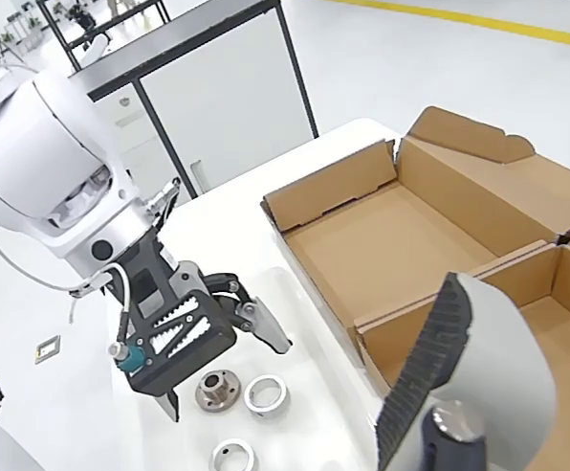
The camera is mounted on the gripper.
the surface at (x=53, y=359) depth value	67.6in.
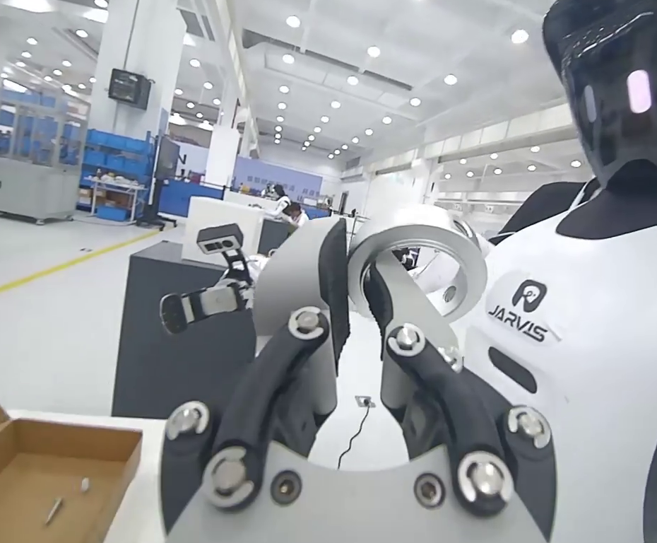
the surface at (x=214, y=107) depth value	302.5in.
